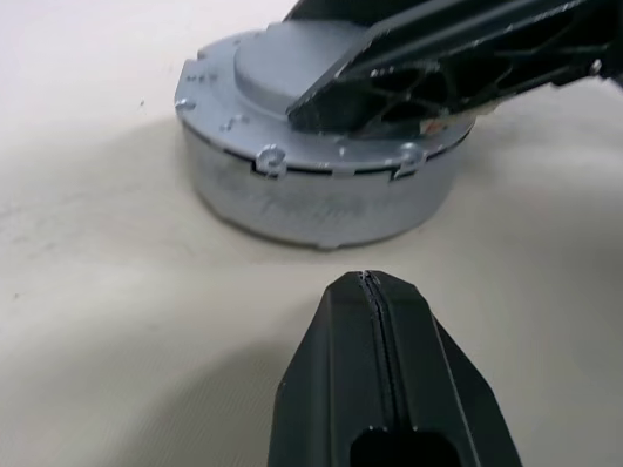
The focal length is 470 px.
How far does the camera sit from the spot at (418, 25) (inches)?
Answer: Approx. 3.6 inches
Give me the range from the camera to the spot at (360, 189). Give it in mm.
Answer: Approx. 110 millimetres
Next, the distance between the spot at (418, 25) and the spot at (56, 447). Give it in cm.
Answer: Approx. 10.8 centimetres
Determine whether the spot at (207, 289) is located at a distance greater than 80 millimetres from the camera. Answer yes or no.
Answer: Yes
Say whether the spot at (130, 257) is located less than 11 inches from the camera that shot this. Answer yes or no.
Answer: Yes
